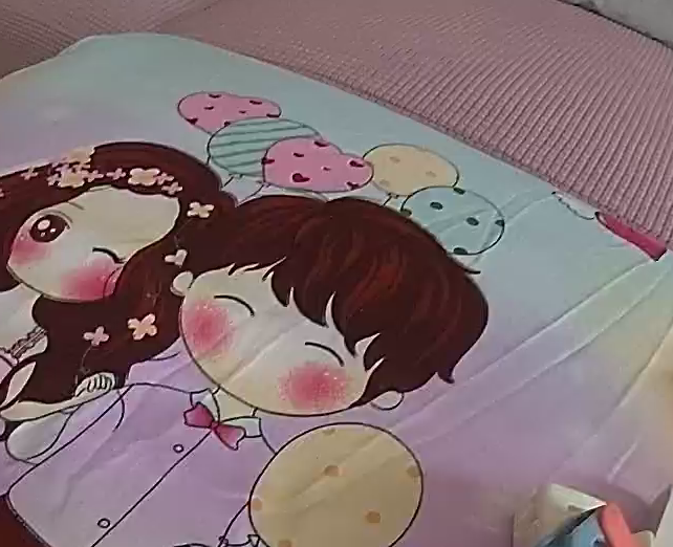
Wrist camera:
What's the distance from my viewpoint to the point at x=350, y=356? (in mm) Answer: 277 millimetres from the camera.
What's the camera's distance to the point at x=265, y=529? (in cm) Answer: 22.0 centimetres, roughly.
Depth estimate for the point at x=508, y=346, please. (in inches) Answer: Roughly 11.5 inches from the viewpoint.
